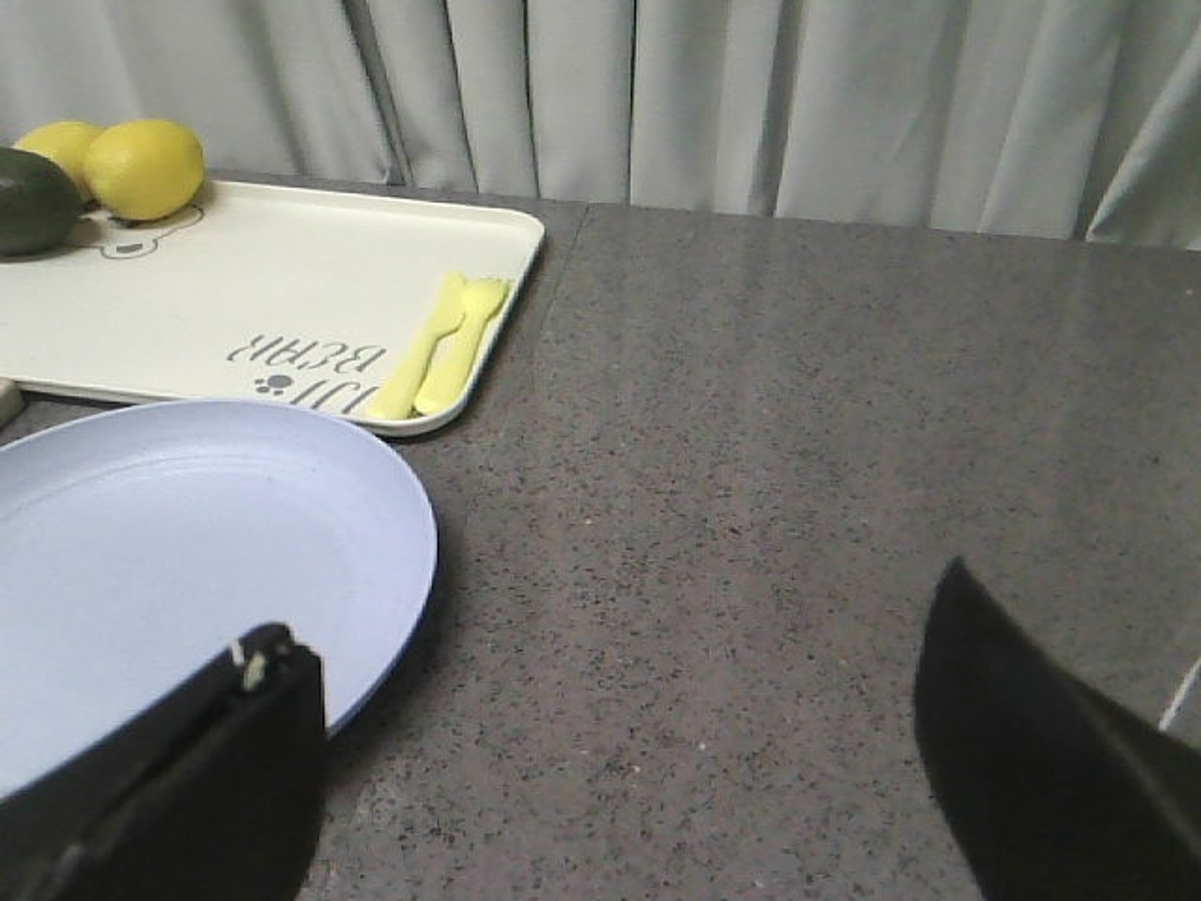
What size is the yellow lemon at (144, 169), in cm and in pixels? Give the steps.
Real span ≈ 6.6 cm
Endpoints: (136, 120), (152, 218)
Span in the image = √((152 − 136)² + (218 − 120)²) = 99 px
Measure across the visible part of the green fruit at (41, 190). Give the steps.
Real span ≈ 5.9 cm
Endpoints: (41, 156), (41, 250)
Span in the image = 250 − 156 = 94 px
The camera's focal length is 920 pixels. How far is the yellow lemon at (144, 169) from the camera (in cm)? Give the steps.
Depth = focal length × real span / span in the image = 920 × 6.6 / 99 = 61.3 cm
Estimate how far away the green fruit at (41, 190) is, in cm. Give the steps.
Depth = focal length × real span / span in the image = 920 × 5.9 / 94 = 57.7 cm
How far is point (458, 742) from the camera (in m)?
0.332
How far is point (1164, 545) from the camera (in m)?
0.425
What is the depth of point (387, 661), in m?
0.322
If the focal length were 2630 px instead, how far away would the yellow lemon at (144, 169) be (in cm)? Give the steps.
Depth = focal length × real span / span in the image = 2630 × 6.6 / 99 = 175.3 cm
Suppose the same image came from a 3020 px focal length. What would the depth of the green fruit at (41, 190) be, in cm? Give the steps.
Depth = focal length × real span / span in the image = 3020 × 5.9 / 94 = 189.6 cm
